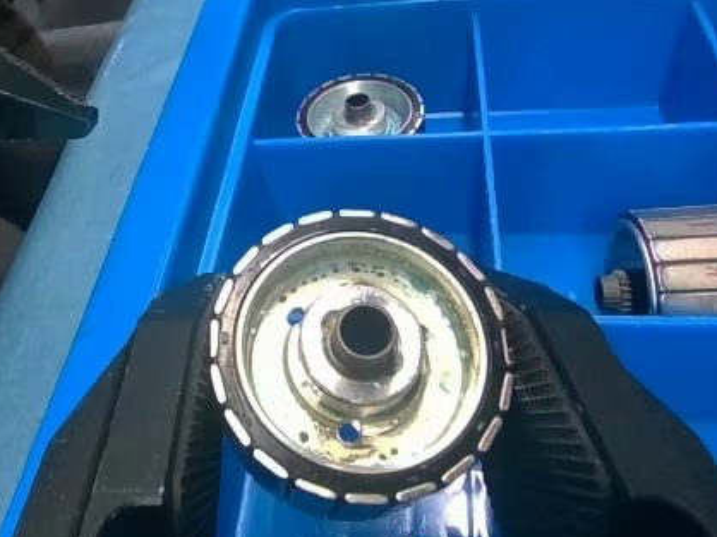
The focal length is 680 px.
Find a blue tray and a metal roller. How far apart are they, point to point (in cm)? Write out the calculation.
Blue tray: at (489, 12), depth ≈ 18.2 cm
Metal roller: at (361, 376), depth ≈ 7.9 cm
Offset across the image ≈ 8.8 cm
Depth offset = 18.2 − 7.9 = 10.3 cm
Straight-line distance = √(offset across the image² + depth offset²) = √(8.8² + 10.3²) = 13.5 cm
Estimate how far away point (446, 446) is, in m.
0.075
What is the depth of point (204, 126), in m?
0.151
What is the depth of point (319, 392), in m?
0.079
